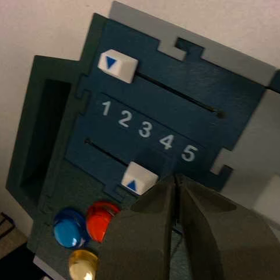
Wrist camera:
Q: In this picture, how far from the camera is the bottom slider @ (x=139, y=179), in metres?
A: 0.143 metres.
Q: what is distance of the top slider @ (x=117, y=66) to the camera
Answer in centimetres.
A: 13.3 centimetres.
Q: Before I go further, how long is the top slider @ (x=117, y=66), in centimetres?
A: 2.0 centimetres.
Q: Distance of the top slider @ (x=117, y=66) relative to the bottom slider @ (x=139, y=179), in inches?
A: 2.5 inches.
